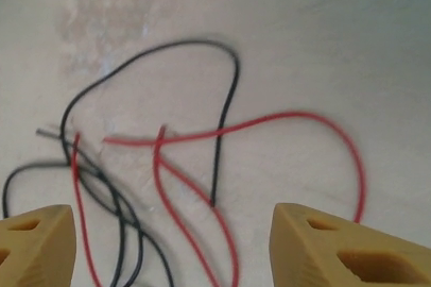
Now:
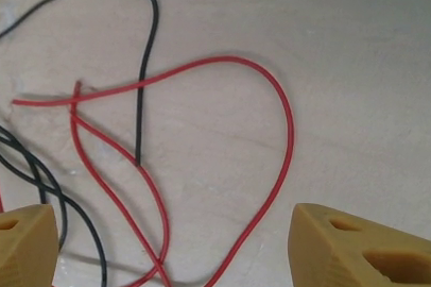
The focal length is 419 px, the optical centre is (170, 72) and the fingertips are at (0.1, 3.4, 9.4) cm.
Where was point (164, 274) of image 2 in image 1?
out of view
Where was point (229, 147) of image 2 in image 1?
[300, 198]
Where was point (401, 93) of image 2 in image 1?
out of view
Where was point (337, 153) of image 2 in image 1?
[409, 213]
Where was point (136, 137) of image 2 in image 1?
[212, 181]
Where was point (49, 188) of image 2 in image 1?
[129, 222]
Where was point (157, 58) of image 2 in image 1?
[236, 110]
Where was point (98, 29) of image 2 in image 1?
[184, 81]
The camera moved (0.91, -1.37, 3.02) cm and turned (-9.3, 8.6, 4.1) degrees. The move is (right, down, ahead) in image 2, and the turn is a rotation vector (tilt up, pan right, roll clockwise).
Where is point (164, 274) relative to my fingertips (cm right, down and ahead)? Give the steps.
Same point in image 1: out of view, so can't triangulate
Depth ≈ 23.2 cm
Right of the camera = (x - centre x) · depth / focal length = (164 - 170) · 23.2 / 419 = -0.3 cm
Down from the camera = (y - centre y) · depth / focal length = (274 - 72) · 23.2 / 419 = 11.2 cm
Offset = (right, down, depth) - fingertips = (-0.3, 11.2, 23.2) - (0.1, 3.4, 9.4) = (-0.4, 7.8, 13.8) cm
Between the fingers? no
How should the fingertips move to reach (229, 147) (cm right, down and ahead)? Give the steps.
Same point in image 1: (300, 198)
Lens distortion: small
Without the rotation = (300, 198) rotated by (9.3, -8.6, -4.1) degrees = (236, 117)
Parallax in y = 117 - 147 = -30 px
Pixels from centre = 117 - 72 = 45 px
Depth = (focal length · move down - pixels from centre · move ahead) / parallax = (419 · (-1.37) - 45 · 3.02) / (-30) = (-574.03 - 135.9) / (-30) = -709.93 / (-30) = 23.7 cm
Right of the camera = (x - centre x) · depth / focal length = (229 - 170) · 23.7 / 419 = 3.3 cm
Down from the camera = (y - centre y) · depth / focal length = (147 - 72) · 23.7 / 419 = 4.2 cm
Offset = (right, down, depth) - fingertips = (3.3, 4.2, 23.7) - (0.1, 3.4, 9.4) = (3.2, 0.8, 14.3) cm
Between the fingers? no
